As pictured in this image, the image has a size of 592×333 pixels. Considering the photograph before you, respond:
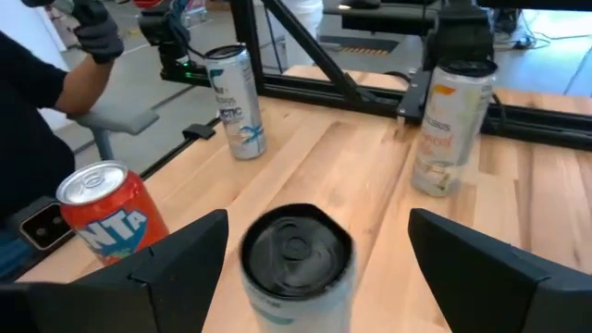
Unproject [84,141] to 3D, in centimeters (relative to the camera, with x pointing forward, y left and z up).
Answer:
(208.6, 147.1, 18.1)

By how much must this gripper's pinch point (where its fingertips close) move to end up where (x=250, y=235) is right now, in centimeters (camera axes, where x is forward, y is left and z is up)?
(4.1, 3.3, -1.5)

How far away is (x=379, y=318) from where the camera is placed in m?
0.265

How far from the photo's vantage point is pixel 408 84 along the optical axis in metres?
0.620

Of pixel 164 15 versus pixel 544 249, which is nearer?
pixel 544 249

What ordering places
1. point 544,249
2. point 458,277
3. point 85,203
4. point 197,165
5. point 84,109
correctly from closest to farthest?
1. point 458,277
2. point 85,203
3. point 544,249
4. point 197,165
5. point 84,109

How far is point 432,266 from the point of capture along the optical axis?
92 mm

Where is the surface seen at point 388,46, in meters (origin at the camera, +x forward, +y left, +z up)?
(3.115, -0.974, 1.261)

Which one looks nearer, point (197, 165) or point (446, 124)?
point (446, 124)

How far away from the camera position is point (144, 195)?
27.1cm

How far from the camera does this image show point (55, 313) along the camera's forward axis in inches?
1.53

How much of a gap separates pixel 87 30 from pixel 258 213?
41.9 centimetres

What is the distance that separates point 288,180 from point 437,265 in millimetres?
333

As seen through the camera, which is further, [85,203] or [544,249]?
[544,249]

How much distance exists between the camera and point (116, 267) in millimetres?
64

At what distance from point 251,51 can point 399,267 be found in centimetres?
46.8

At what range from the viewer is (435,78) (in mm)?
303

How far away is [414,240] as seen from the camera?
0.341 ft

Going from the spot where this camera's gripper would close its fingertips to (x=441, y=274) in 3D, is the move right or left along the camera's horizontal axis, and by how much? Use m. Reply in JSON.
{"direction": "right", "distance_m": 0.033}

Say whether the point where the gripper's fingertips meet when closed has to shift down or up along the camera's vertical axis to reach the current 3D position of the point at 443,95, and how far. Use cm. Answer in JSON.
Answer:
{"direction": "up", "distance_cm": 9.1}

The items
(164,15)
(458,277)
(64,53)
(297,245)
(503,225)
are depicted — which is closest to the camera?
(458,277)

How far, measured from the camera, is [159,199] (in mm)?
408

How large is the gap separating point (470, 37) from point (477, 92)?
16.9 centimetres

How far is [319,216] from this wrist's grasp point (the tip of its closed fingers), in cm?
4.9

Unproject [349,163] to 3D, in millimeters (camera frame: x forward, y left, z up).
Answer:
(439, -80, 7)

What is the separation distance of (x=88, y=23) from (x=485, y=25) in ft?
1.954

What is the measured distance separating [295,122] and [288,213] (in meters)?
0.394
